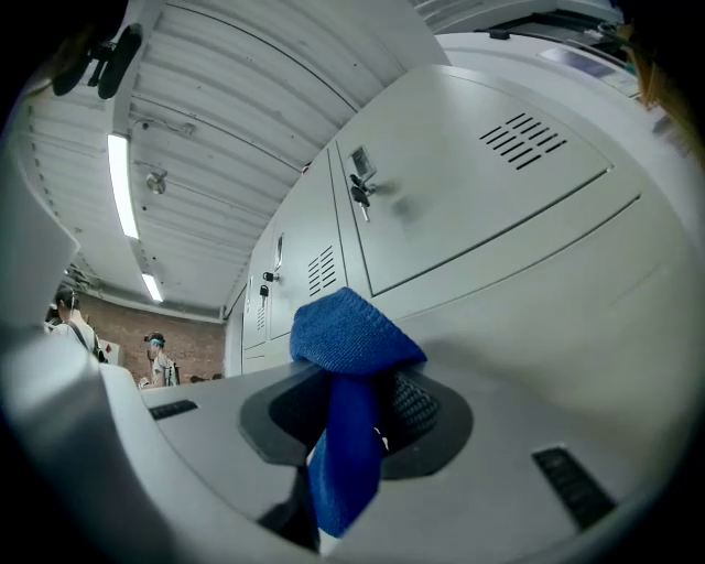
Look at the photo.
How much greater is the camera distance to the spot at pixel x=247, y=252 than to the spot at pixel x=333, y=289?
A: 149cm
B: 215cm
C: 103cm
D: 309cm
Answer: B
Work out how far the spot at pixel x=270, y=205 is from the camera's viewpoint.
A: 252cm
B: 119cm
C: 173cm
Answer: C
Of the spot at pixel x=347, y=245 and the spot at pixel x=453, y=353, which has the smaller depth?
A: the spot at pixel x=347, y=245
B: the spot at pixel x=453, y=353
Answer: B
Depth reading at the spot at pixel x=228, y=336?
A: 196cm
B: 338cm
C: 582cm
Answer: B
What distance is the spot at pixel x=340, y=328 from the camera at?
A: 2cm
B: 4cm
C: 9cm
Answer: C
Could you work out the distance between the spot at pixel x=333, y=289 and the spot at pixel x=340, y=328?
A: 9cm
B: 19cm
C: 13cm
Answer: C
